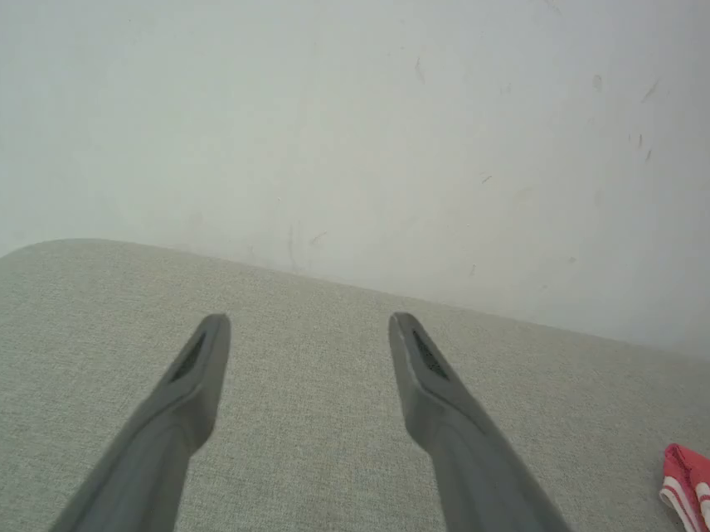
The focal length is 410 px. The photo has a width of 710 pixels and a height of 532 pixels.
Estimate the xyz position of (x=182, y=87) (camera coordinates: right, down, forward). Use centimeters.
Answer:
(-21.4, -22.1, 49.7)

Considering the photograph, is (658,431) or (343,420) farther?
(658,431)

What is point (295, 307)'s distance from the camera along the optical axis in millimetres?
388

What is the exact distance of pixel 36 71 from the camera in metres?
0.48

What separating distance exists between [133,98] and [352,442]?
1.634 ft

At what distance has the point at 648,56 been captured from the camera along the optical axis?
466 millimetres

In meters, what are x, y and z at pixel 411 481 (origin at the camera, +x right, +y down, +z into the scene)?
(0.033, 0.125, 0.228)

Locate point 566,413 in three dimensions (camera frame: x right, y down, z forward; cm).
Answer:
(16.7, 11.7, 32.1)

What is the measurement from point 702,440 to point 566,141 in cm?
34.6

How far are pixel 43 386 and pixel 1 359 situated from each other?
0.152 ft

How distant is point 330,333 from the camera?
0.35m

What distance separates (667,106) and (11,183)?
86.3 centimetres

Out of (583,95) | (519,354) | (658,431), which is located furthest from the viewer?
(583,95)

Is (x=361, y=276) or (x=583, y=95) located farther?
(x=361, y=276)

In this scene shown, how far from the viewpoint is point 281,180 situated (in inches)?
21.44

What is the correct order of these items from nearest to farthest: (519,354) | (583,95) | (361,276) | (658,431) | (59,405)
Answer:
(59,405) < (658,431) < (519,354) < (583,95) < (361,276)

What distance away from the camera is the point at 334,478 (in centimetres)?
21.9

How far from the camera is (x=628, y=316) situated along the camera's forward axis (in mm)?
609

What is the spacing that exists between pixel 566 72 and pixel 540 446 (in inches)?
16.16

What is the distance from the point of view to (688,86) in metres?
0.48

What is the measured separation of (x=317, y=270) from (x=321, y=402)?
1.121 feet

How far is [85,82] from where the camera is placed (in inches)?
19.38
